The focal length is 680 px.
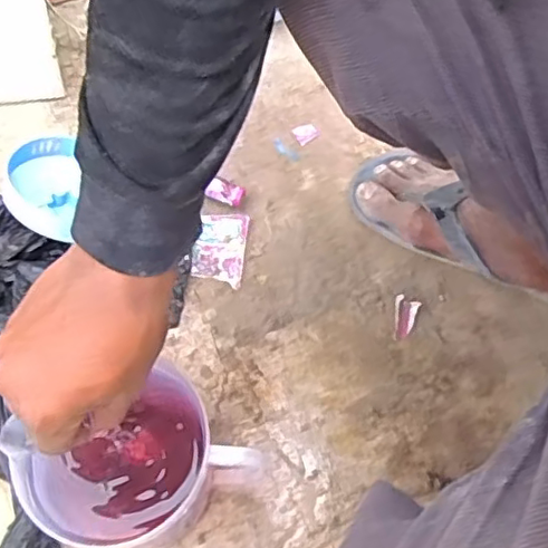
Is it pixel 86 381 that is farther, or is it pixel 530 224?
pixel 530 224

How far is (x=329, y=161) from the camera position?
69.8 centimetres

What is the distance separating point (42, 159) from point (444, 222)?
375 mm

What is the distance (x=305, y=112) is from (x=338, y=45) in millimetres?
374

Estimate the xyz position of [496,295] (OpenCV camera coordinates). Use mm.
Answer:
(209, 20, 633)

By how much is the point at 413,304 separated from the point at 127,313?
339 millimetres

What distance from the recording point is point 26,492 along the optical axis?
42.4 centimetres

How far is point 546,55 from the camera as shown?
0.326m

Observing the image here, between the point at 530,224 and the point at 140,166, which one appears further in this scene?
the point at 530,224

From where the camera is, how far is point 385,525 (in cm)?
30.1

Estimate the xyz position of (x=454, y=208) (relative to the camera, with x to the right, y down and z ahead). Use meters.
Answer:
(0.165, -0.060, 0.613)

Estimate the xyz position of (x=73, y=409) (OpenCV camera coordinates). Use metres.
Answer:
(-0.103, 0.069, 0.350)

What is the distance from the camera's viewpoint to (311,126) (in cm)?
70.8

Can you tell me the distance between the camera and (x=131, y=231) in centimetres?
33.0

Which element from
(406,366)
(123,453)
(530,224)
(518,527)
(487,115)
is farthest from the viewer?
(406,366)

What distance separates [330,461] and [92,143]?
35.3cm

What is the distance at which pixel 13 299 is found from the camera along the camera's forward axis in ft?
1.840

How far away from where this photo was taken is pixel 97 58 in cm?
30.1

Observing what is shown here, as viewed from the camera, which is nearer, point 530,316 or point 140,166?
point 140,166

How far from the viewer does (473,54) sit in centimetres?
32.9

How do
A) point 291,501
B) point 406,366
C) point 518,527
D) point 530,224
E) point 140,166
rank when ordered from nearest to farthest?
point 518,527 < point 140,166 < point 530,224 < point 291,501 < point 406,366

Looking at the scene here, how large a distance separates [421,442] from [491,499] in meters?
0.302

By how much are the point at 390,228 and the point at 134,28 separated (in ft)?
1.305
